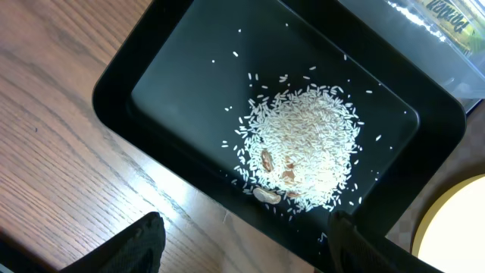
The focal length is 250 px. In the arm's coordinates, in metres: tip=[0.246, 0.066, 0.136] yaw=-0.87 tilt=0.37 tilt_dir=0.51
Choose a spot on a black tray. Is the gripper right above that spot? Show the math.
Black tray: pixel (161, 101)
Going straight down, the gripper lands at: (232, 158)
Error right in the image ≈ -0.066 m
Error up in the image ≈ 0.053 m
Image right, in the arm's axes = (cos(yaw), sin(yaw)) = (cos(-0.87), sin(-0.87)) = (0.645, -0.764)
Image up, in the arm's axes = (-sin(yaw), cos(yaw)) = (0.764, 0.645)
Move = error right · image right + error up · image up = -0.066 · (0.645, -0.764) + 0.053 · (0.764, 0.645) = (-0.002, 0.085) m
Target = tip + move = (0.246, 0.066) + (-0.002, 0.085) = (0.244, 0.151) m
Length of the move = √((-0.002)² + 0.085²) = 0.085 m
Lined up (within 0.02 m)? 0.085 ≥ 0.02, so no
